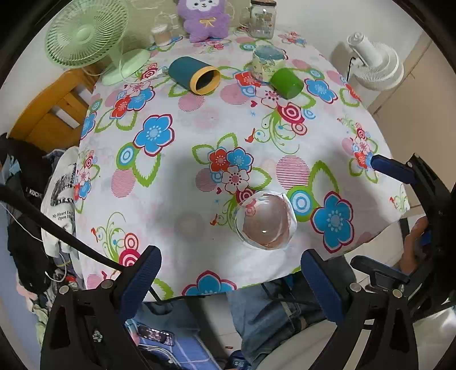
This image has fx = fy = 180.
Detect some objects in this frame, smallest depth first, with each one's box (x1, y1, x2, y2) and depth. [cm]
- green cup: [270, 68, 304, 100], 26.0 cm
- teal and yellow cup: [168, 56, 221, 95], 30.1 cm
- smartphone: [137, 324, 174, 346], 48.3 cm

